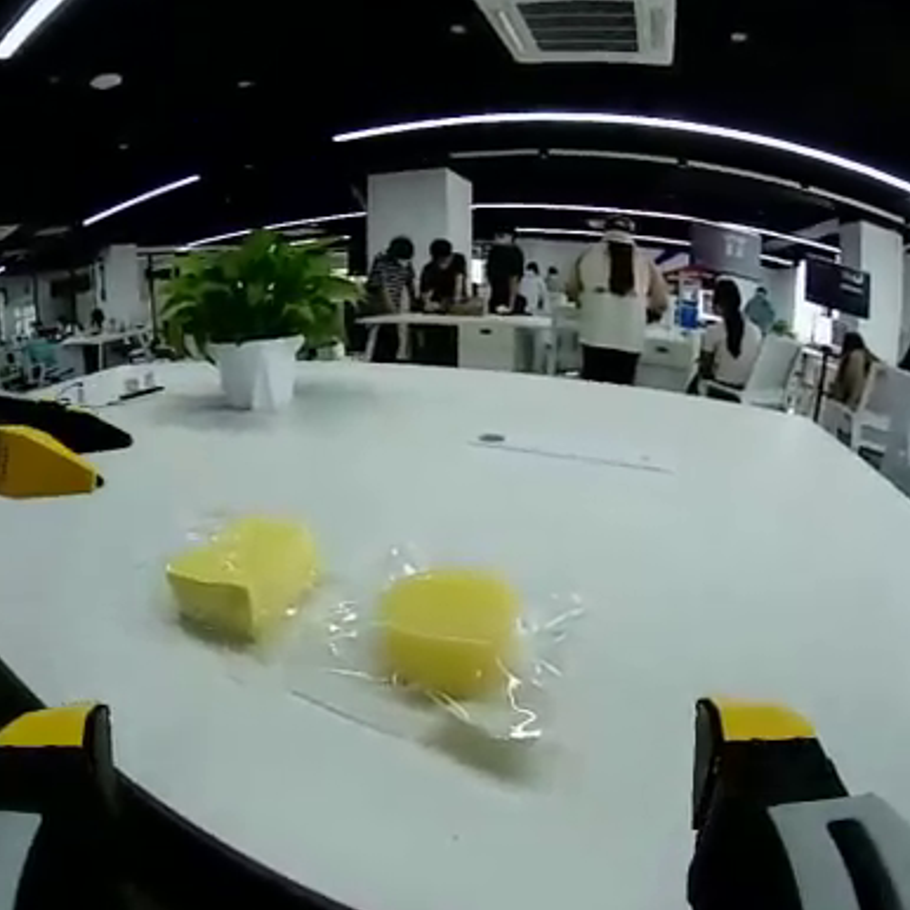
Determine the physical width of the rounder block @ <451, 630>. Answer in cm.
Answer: 7.2 cm
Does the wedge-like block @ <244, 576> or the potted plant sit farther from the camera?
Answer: the potted plant
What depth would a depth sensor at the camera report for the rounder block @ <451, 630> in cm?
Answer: 25.4 cm
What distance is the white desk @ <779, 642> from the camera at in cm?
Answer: 26.4 cm
